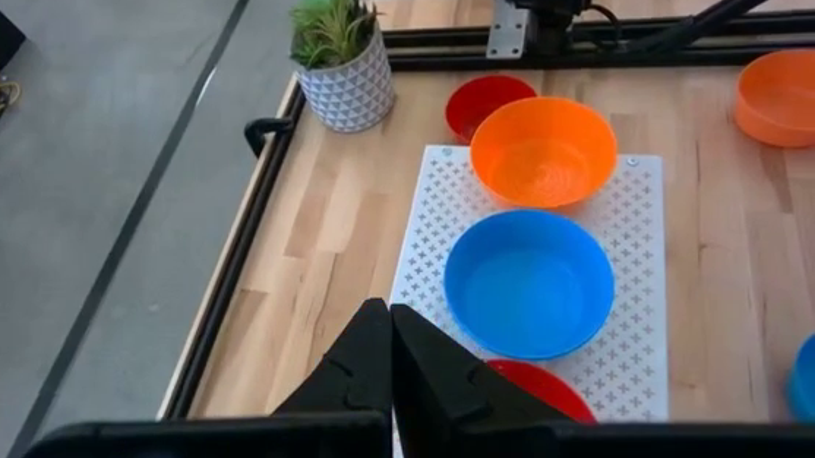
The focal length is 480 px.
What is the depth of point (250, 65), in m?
2.288
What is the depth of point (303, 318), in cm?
58.8
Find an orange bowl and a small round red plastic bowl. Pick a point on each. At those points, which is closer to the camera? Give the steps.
Orange bowl: pixel (543, 147), depth ≈ 45.0 cm
Small round red plastic bowl: pixel (495, 89), depth ≈ 64.8 cm
Depths: 45.0 < 64.8
Closer to the camera: orange bowl
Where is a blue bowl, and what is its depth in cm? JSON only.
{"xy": [527, 271], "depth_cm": 39.2}
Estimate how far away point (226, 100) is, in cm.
219.6
